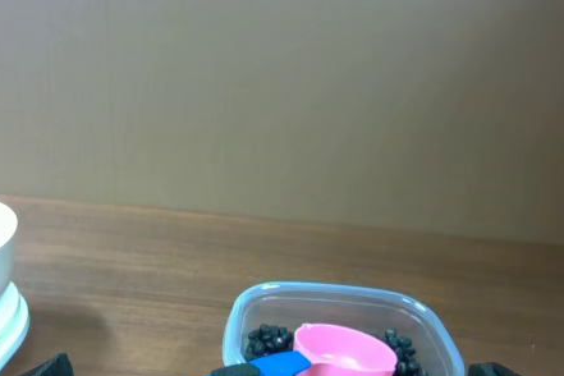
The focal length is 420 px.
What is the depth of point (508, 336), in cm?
42.9
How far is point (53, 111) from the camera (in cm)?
57.5
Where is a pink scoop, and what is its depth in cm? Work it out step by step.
Position in the image: (324, 339)
Endpoints: (295, 349), (396, 364)
Size in pixels = sqrt((396 - 295)^2 + (364 - 349)^2) = 102 px
True size: about 7.4 cm
Distance from the camera = focal length * true size / size in pixels = 420 * 7.4 / 102 = 30.5 cm
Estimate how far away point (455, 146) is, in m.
0.594
